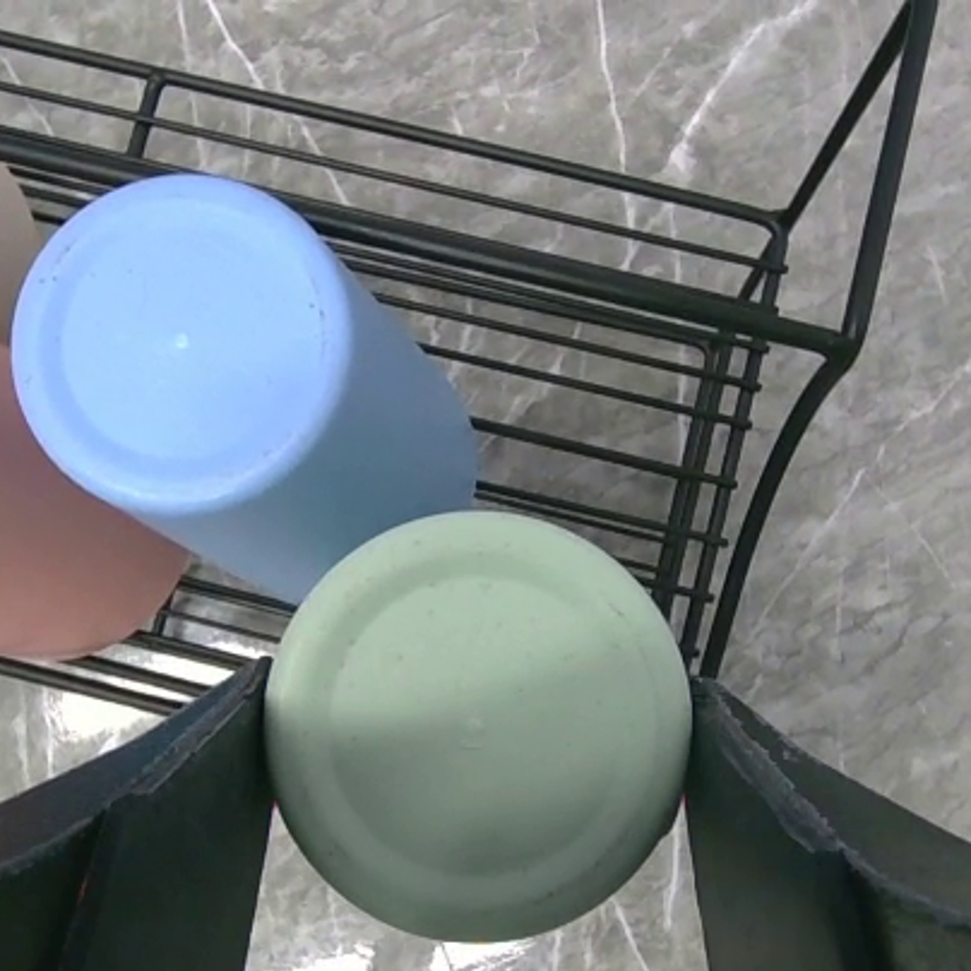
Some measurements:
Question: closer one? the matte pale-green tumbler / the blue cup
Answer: the matte pale-green tumbler

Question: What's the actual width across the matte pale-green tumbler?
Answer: 6.0 centimetres

